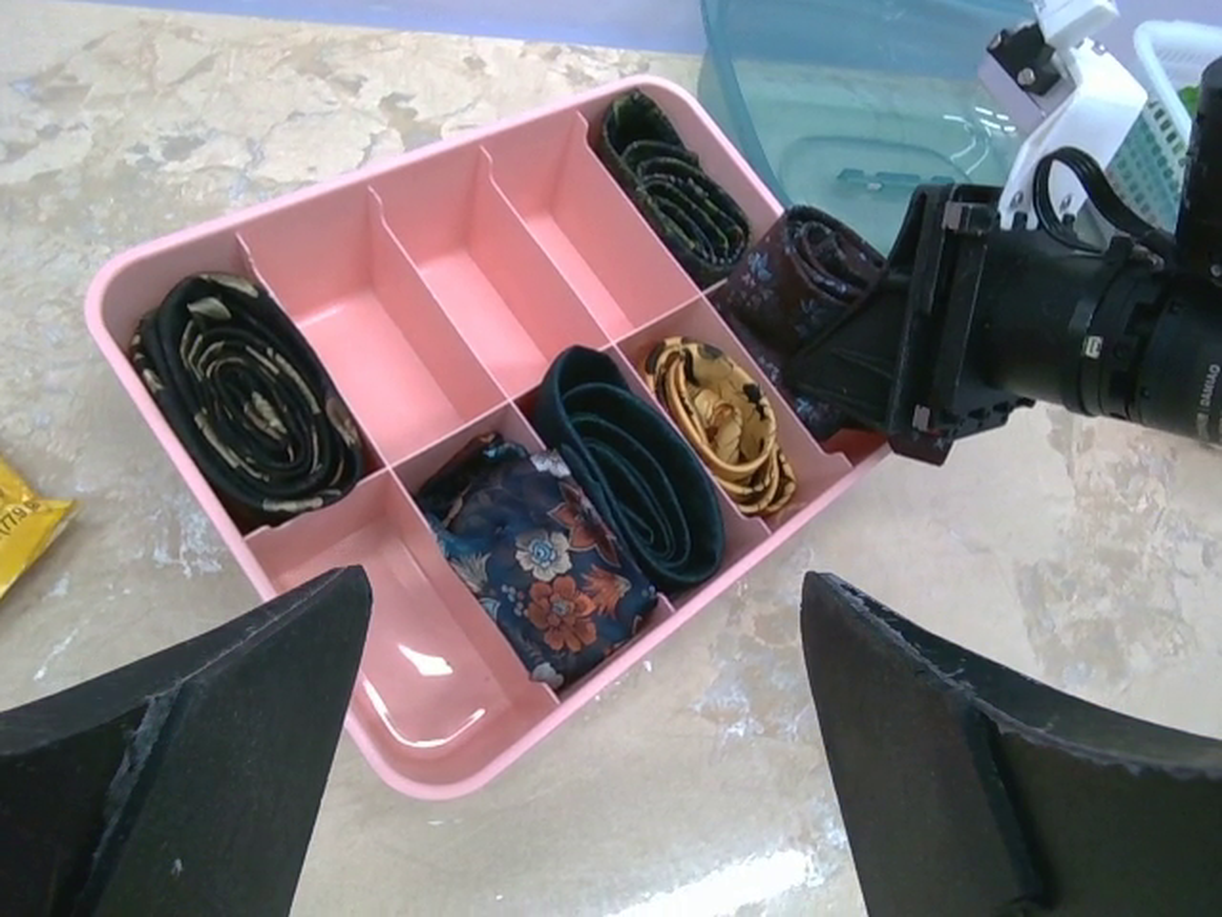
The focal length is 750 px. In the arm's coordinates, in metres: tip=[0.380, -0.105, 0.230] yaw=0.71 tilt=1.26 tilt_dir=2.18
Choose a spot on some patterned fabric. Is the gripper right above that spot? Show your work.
Patterned fabric: at (520, 533)
Going straight down, the gripper lands at: (467, 696)
Error right in the picture ≈ 0.010 m
Error up in the picture ≈ 0.057 m
Picture right, in the arm's axes = (cos(yaw), sin(yaw)) = (cos(0.71), sin(0.71)) = (0.758, 0.652)
Picture up, in the arm's axes = (-sin(yaw), cos(yaw)) = (-0.652, 0.758)
Move = error right × picture right + error up × picture up = 0.010 × (0.758, 0.652) + 0.057 × (-0.652, 0.758) = (-0.030, 0.050) m
Target = tip + move = (0.380, -0.105) + (-0.030, 0.050) = (0.350, -0.055) m
Distance to move = √((-0.030)² + 0.050²) = 0.058 m
Lined up (within 0.02 m)? 0.058 ≥ 0.02, so no
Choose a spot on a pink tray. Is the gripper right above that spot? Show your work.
Pink tray: at (443, 268)
Going straight down, the gripper lands at: (467, 696)
Error right in the picture ≈ -0.030 m
Error up in the picture ≈ 0.221 m
Picture right, in the arm's axes = (cos(yaw), sin(yaw)) = (cos(0.71), sin(0.71)) = (0.758, 0.652)
Picture up, in the arm's axes = (-sin(yaw), cos(yaw)) = (-0.652, 0.758)
Move = error right × picture right + error up × picture up = -0.030 × (0.758, 0.652) + 0.221 × (-0.652, 0.758) = (-0.167, 0.148) m
Target = tip + move = (0.380, -0.105) + (-0.167, 0.148) = (0.213, 0.043) m
Distance to move = √((-0.167)² + 0.148²) = 0.223 m
Lined up (within 0.02 m)? 0.223 ≥ 0.02, so no
